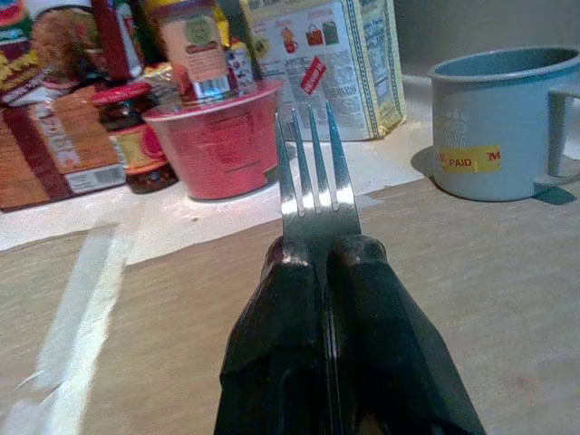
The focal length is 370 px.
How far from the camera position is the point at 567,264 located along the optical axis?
6.83 inches

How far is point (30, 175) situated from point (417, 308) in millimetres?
461

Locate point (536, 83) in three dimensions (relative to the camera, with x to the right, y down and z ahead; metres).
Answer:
(0.123, -0.069, 0.188)

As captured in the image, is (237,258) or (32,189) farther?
(32,189)

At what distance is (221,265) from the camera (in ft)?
0.763

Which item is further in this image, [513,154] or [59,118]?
[59,118]

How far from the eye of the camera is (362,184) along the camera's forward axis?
0.971 ft

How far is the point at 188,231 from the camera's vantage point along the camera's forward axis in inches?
11.31

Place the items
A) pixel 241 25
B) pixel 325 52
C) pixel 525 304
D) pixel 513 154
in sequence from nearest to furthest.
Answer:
pixel 525 304 → pixel 513 154 → pixel 325 52 → pixel 241 25

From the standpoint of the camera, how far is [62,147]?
0.392 meters

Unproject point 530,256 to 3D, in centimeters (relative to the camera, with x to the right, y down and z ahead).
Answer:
(11.7, 1.8, 18.3)

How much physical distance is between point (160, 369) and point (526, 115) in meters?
0.222

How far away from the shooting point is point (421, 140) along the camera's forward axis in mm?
356

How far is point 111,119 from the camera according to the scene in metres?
0.354

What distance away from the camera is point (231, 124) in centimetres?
29.3

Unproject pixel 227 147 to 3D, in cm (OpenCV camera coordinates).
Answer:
(-5.5, -5.9, 30.2)

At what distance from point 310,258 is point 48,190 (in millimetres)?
432

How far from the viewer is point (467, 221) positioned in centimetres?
21.8

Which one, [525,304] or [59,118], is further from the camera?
[59,118]

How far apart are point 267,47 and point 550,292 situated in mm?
336

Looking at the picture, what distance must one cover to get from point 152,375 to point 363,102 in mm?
305

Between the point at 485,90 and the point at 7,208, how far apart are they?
1.597ft

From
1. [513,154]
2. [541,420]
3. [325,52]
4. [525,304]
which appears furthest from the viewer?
[325,52]
